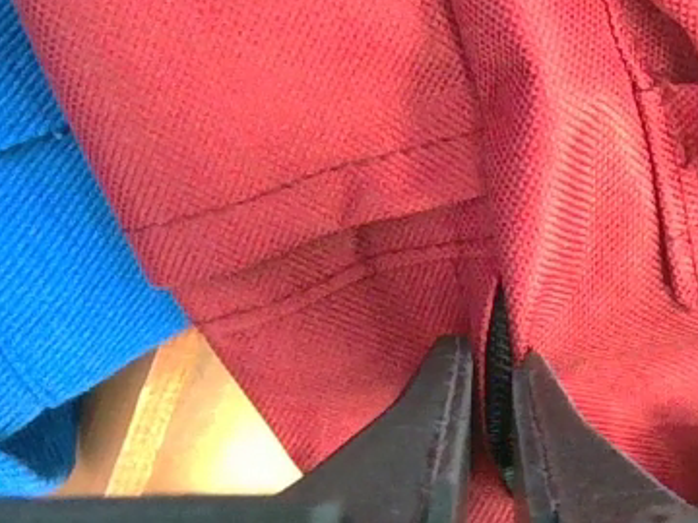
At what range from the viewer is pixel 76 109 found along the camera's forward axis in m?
0.128

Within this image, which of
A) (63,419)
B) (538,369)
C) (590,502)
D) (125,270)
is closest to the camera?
(590,502)

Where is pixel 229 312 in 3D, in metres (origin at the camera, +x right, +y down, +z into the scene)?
(-0.018, 0.008, 0.141)

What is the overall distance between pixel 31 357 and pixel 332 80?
0.213ft

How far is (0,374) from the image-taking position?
0.143 m

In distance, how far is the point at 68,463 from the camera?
6.61 inches

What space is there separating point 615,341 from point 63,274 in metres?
0.094

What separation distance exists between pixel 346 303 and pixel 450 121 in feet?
0.116

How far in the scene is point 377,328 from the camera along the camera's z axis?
14.4cm

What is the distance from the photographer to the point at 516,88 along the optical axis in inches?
4.81

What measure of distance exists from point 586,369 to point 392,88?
0.062m

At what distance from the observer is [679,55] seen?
128mm

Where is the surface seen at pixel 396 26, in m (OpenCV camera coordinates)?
(0.008, -0.036, 0.127)

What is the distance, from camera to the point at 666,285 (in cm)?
14.4

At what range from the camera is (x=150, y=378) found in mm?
159

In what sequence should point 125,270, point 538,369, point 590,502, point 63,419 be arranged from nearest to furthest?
point 590,502
point 538,369
point 125,270
point 63,419

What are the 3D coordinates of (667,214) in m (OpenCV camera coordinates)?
(0.054, -0.008, 0.136)

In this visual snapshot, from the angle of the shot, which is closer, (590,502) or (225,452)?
(590,502)

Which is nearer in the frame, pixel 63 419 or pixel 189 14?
pixel 189 14

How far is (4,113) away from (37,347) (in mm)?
37

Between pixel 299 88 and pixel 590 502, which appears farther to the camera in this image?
pixel 299 88

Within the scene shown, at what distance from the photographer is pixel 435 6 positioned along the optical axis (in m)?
0.126

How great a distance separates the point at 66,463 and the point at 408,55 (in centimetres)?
10.1
